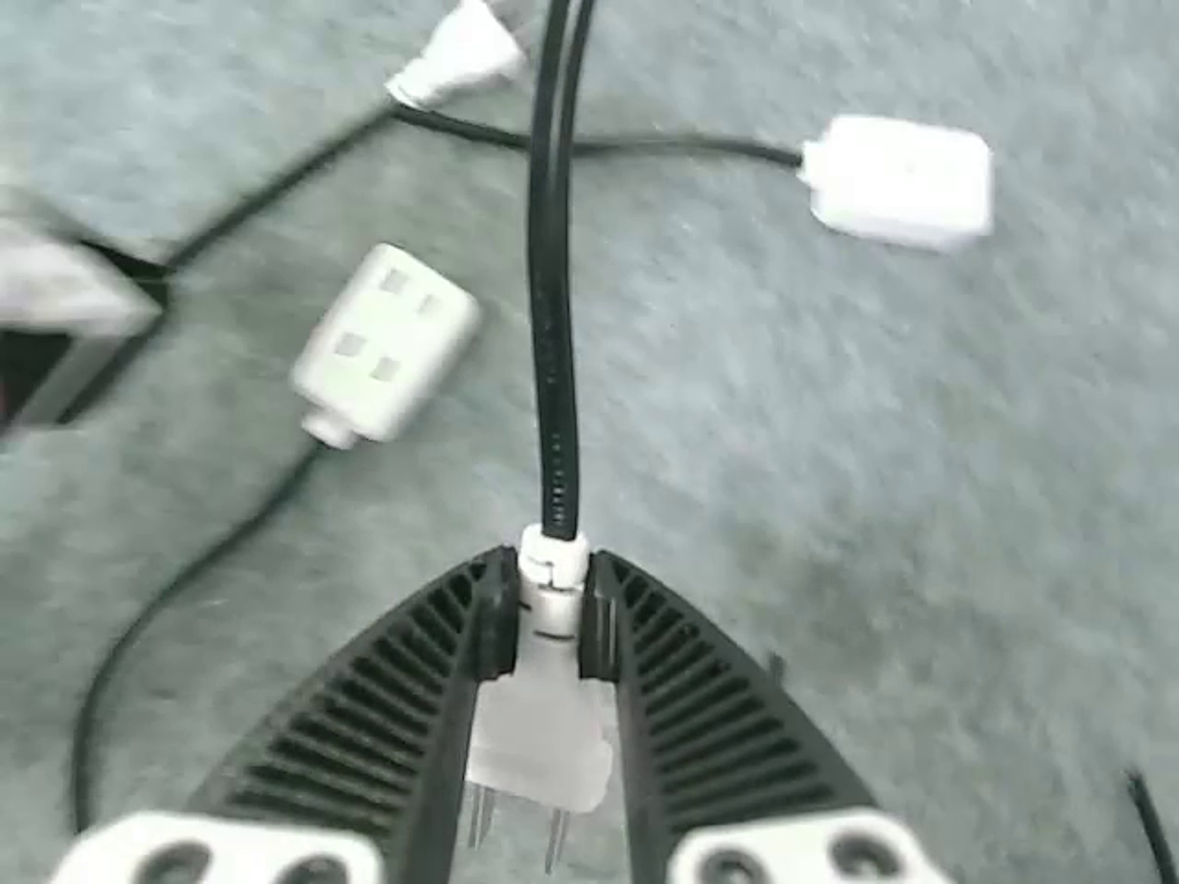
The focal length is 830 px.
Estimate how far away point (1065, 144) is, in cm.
28.3
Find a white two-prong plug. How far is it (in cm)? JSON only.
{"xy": [535, 737], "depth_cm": 13.0}
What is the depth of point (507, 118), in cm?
26.4
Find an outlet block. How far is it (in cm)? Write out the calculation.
Location: (384, 345)
Edge pixels: (320, 438), (437, 271)
Size in pixels = sqrt((437 - 320)^2 + (438 - 271)^2) = 204 px
Physical size ≈ 5.8 cm
Depth = focal length * physical size / size in pixels = 830 * 5.8 / 204 = 23.6 cm
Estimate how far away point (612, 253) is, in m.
0.261
